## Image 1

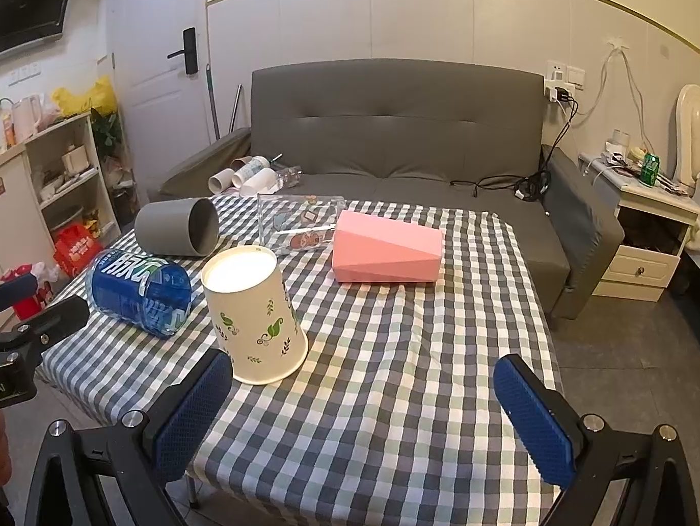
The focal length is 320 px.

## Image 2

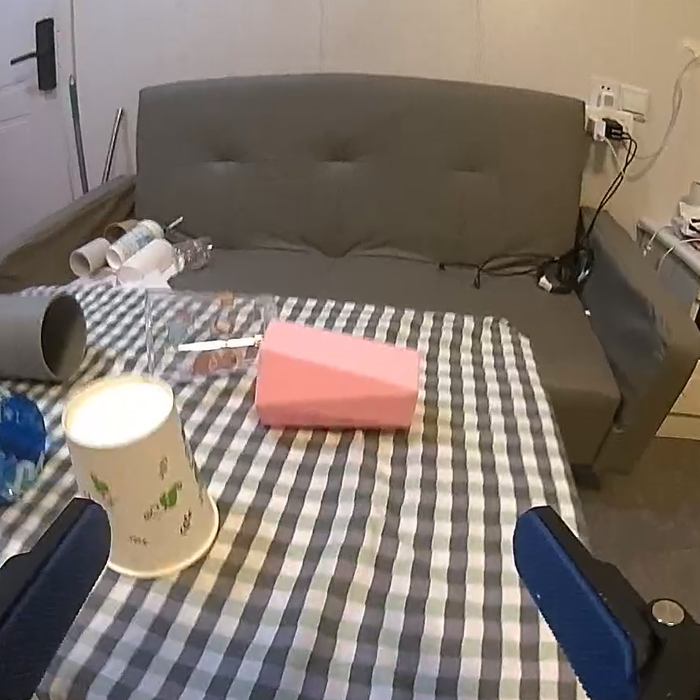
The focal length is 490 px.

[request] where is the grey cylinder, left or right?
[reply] Left
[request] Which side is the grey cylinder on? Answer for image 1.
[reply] Left
